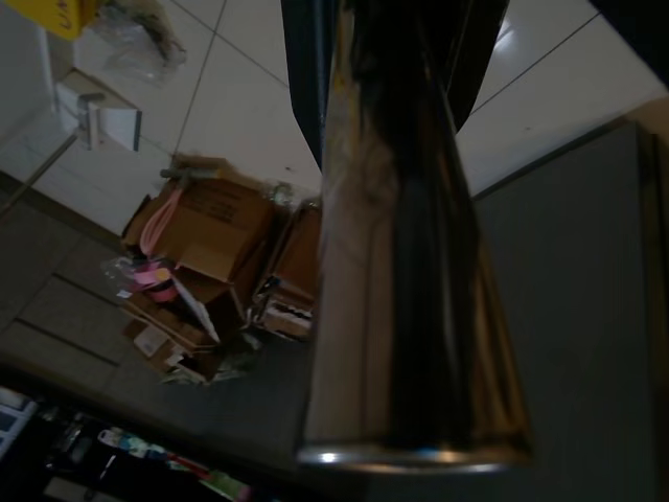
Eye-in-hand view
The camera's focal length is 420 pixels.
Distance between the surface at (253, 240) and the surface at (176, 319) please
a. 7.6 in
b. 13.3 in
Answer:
b.
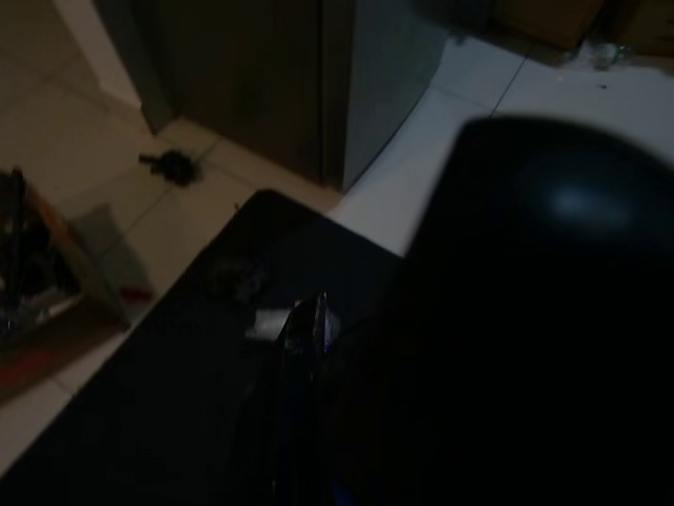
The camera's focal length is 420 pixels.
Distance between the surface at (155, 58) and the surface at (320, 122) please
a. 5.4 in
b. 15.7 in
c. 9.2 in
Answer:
b.
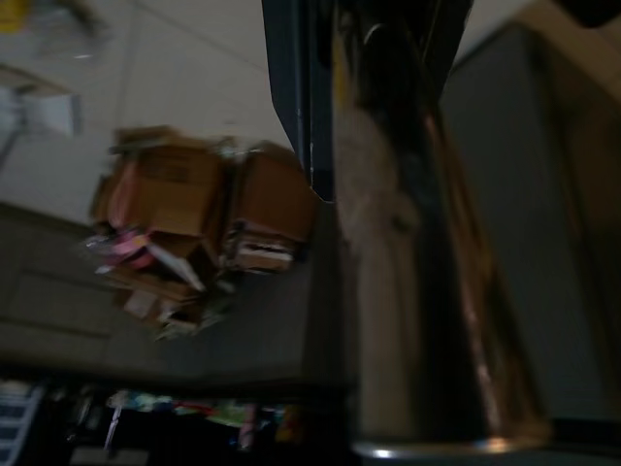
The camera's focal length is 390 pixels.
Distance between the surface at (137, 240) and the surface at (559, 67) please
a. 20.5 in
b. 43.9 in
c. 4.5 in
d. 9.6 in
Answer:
b.
